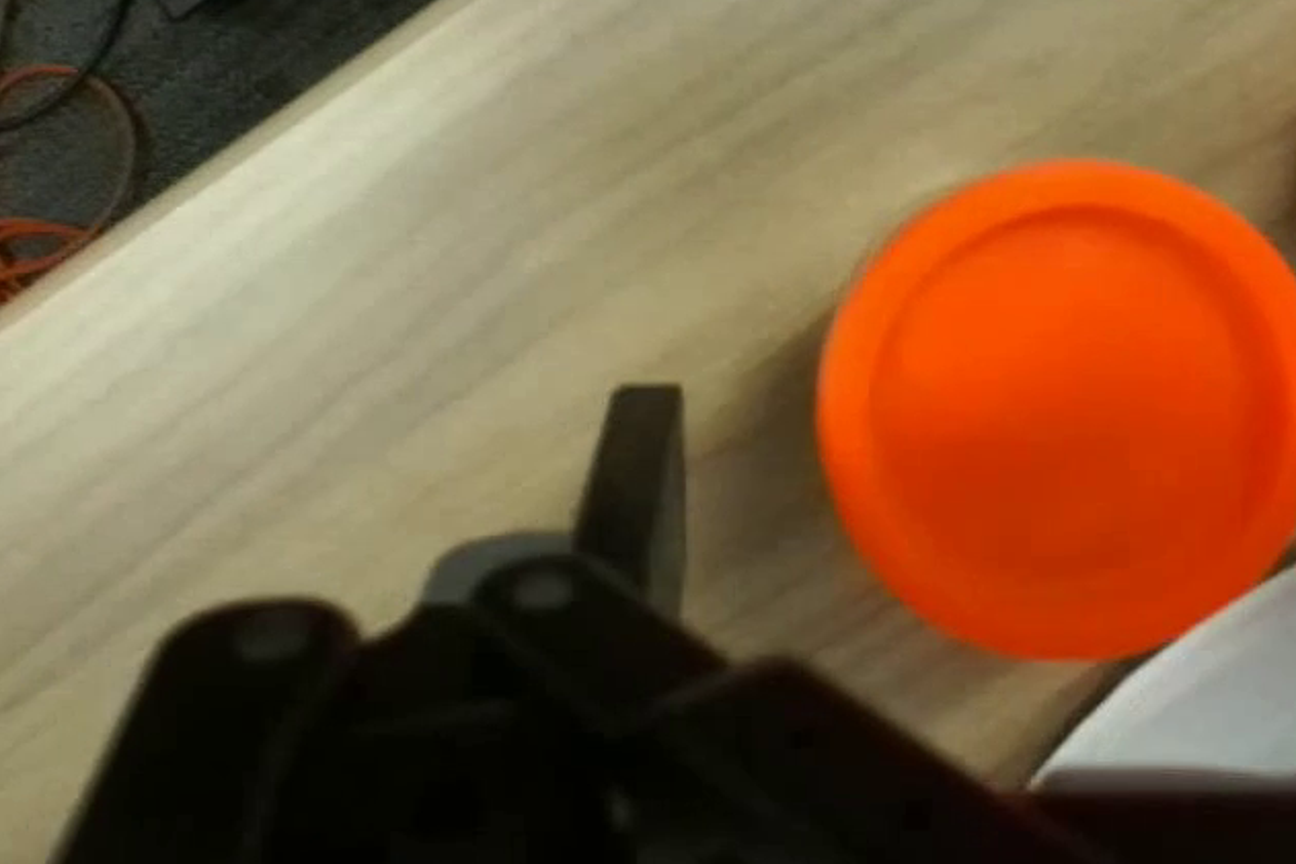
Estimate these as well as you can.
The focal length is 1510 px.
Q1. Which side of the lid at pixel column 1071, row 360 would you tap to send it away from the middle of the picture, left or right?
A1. left

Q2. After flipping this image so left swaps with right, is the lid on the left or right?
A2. left

